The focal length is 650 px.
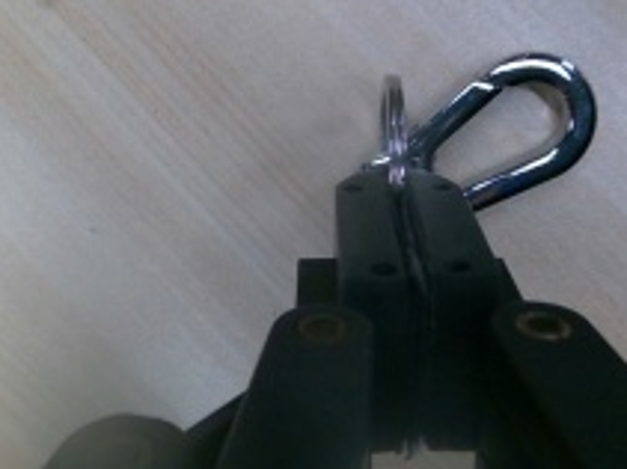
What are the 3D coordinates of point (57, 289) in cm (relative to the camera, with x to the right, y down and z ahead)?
(-5.2, 1.1, 13.6)

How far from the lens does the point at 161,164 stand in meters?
0.128

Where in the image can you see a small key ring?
(393, 114)

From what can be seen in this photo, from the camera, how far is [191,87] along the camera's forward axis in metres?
0.124

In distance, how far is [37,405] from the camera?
141mm

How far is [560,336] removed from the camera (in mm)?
73

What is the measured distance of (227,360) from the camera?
134 mm

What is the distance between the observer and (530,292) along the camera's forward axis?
4.85 inches

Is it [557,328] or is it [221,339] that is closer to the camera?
[557,328]

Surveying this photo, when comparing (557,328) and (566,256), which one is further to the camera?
(566,256)

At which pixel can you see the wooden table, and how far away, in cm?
[4, 129], 13.1 cm

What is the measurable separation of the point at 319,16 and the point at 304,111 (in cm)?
1.8

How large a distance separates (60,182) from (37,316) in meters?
0.029

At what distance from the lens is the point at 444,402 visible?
0.083 meters

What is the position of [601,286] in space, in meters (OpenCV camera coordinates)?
(0.055, 0.010, 0.121)

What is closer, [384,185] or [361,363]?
[361,363]

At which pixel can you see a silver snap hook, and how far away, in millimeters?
[521,123], 117 millimeters

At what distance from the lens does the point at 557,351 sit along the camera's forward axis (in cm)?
6.9

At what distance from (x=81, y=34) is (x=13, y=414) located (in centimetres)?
8.1

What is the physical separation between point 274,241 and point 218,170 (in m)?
0.018
